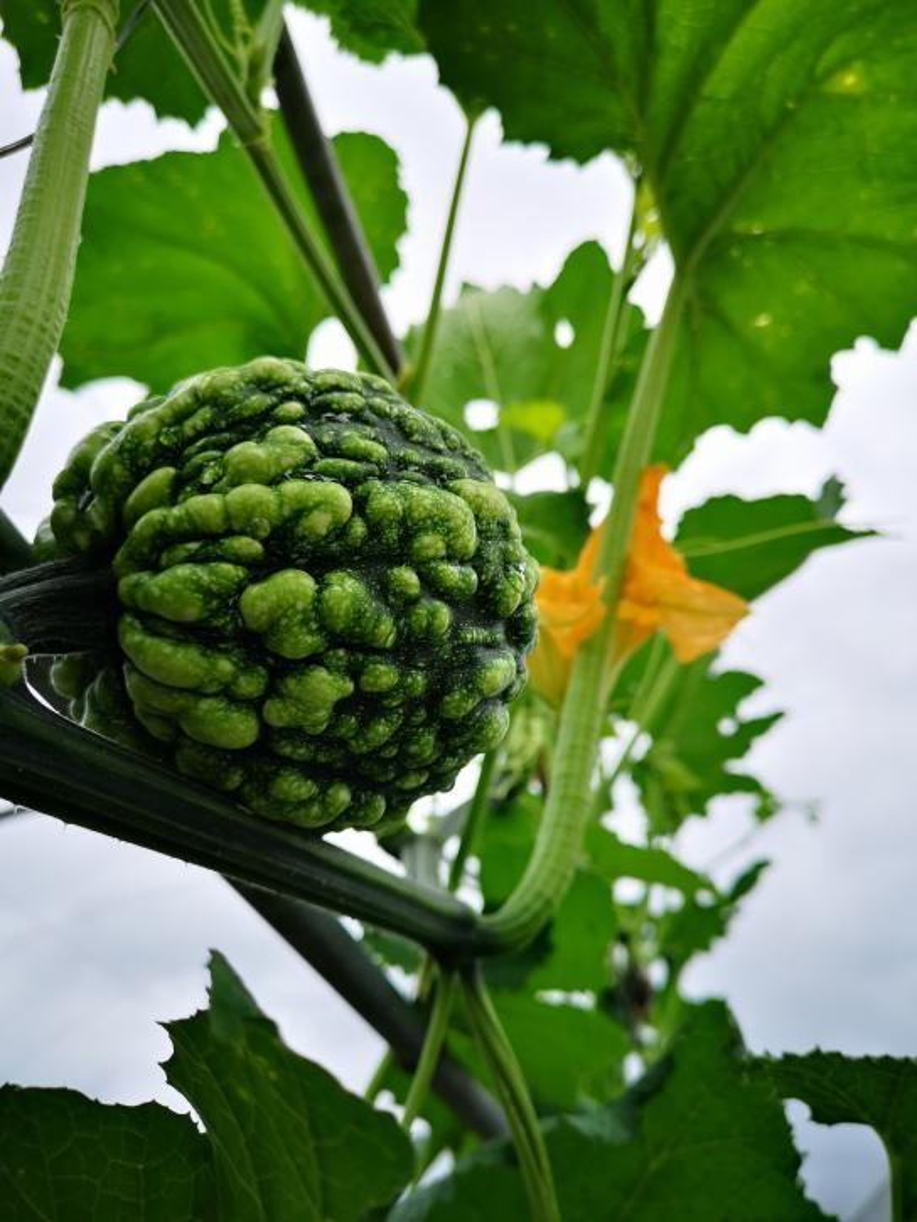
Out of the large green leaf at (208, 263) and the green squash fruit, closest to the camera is the green squash fruit.
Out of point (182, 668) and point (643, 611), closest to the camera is point (182, 668).
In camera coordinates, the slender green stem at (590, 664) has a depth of 69.5 cm.
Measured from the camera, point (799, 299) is 78.4 cm away.
